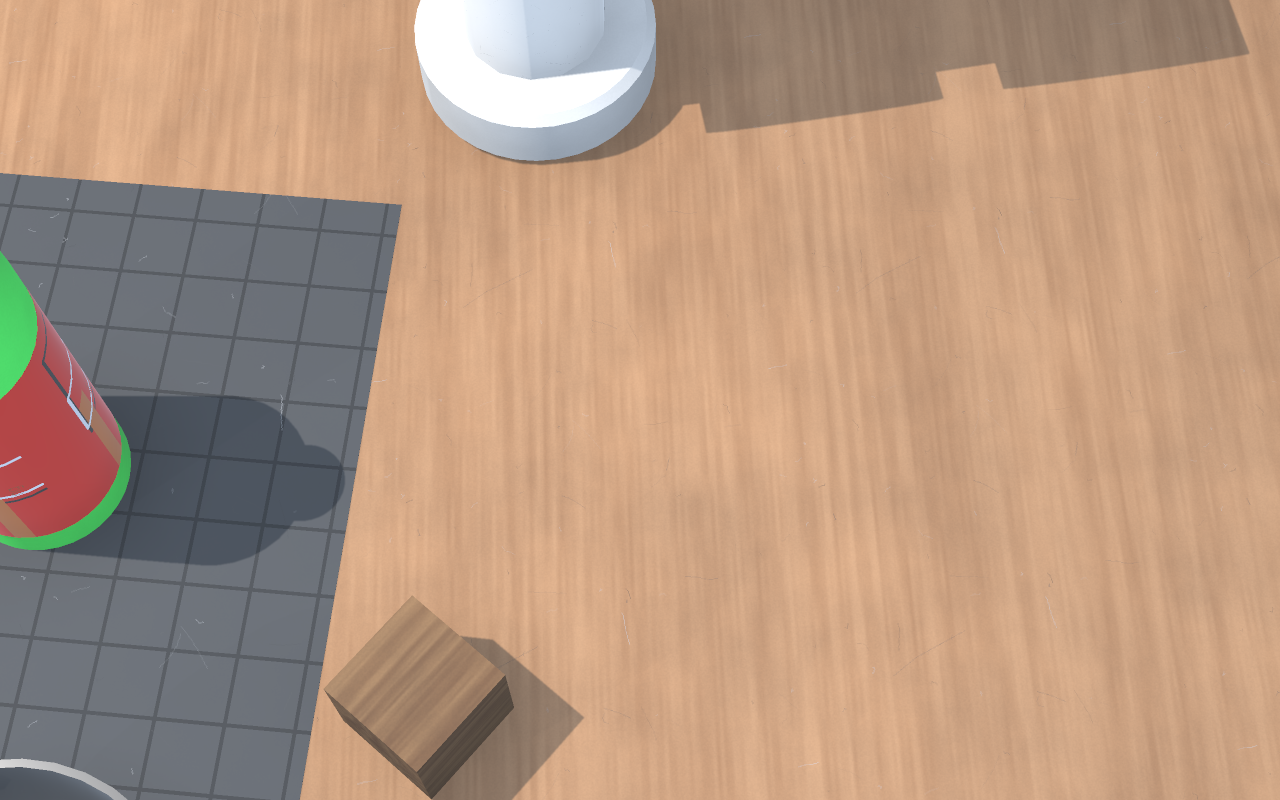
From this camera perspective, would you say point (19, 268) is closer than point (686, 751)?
No

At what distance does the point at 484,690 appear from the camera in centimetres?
66.4

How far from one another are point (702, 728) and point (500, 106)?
11.14 inches

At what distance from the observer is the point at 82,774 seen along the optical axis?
0.643 meters

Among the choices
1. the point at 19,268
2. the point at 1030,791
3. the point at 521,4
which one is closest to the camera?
the point at 1030,791

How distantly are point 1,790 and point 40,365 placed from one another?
0.158 m

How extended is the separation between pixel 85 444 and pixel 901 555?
0.329 meters

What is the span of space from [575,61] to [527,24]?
4.2 centimetres

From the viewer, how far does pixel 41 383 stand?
2.122ft

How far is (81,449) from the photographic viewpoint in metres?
0.696

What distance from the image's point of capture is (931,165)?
81.1 cm

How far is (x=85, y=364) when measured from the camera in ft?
2.535

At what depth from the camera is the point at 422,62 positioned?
798 mm

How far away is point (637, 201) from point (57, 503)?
28.1 centimetres

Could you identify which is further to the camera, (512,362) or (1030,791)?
(512,362)

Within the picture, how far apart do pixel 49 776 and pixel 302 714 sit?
101 millimetres

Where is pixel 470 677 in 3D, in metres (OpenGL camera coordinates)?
(-0.063, -0.103, -0.666)

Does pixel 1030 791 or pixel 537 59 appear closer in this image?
pixel 1030 791

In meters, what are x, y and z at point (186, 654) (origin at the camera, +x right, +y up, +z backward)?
(-0.182, -0.102, -0.719)

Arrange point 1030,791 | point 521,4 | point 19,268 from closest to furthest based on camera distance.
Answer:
point 1030,791
point 521,4
point 19,268

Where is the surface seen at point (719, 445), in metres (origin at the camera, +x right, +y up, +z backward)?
(0.034, -0.019, -0.755)

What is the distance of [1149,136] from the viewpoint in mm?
817

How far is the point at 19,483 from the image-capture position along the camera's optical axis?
678 millimetres
